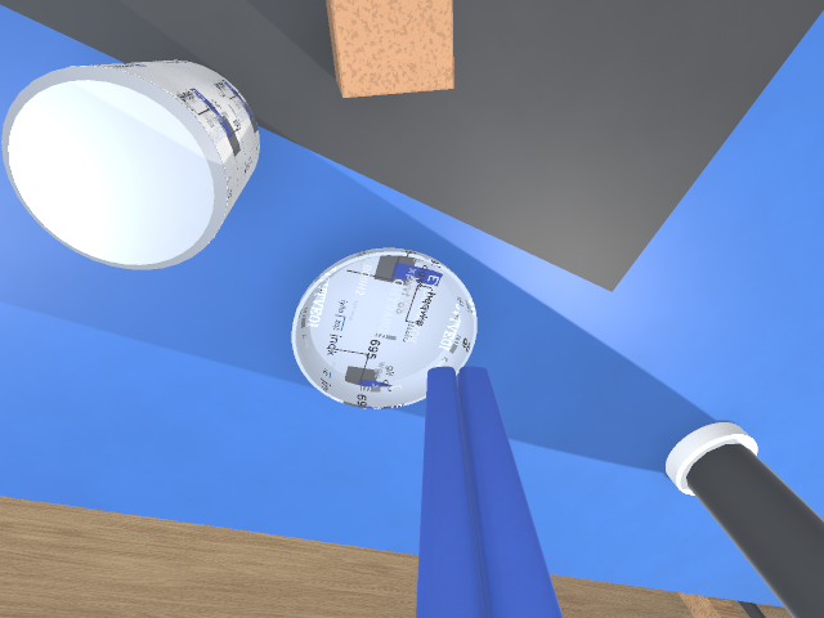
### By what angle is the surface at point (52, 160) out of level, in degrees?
0°

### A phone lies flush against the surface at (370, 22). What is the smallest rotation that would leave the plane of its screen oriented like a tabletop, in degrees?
0°

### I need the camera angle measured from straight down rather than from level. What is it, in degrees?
31°

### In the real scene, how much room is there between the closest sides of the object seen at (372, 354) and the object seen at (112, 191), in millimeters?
68 mm

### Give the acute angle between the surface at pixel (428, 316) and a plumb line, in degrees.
90°

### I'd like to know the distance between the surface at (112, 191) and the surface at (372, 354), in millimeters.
213 mm

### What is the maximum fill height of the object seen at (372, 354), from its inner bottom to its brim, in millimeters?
19 mm

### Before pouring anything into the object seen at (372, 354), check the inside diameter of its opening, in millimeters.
126 mm

